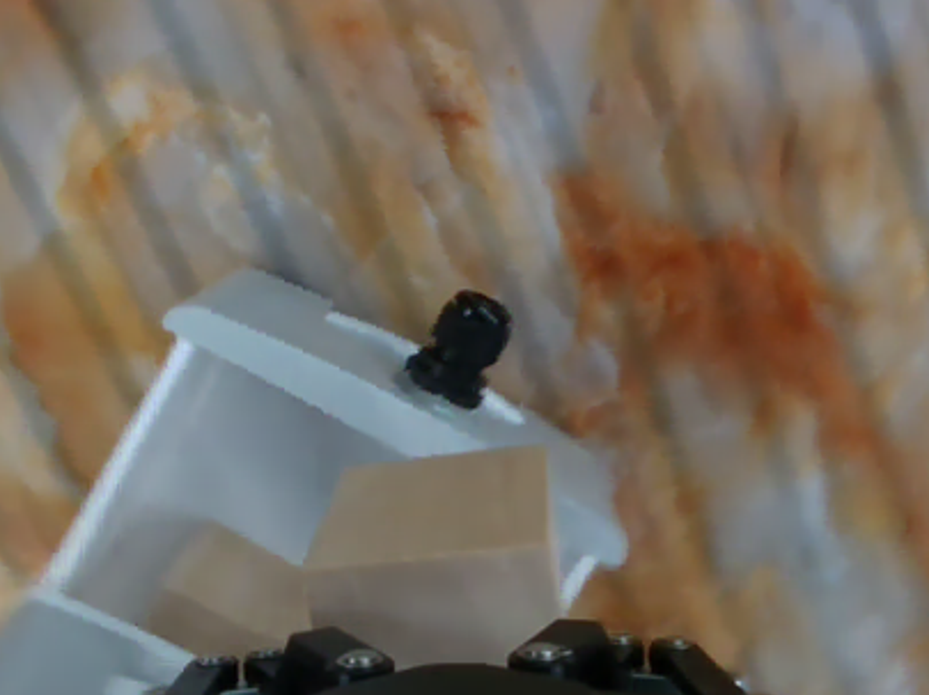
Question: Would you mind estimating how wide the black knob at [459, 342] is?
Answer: 0.9 inches

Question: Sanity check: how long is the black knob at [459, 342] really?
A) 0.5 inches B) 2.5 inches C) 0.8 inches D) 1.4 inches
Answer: D

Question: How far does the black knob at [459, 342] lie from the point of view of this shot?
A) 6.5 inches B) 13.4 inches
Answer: B

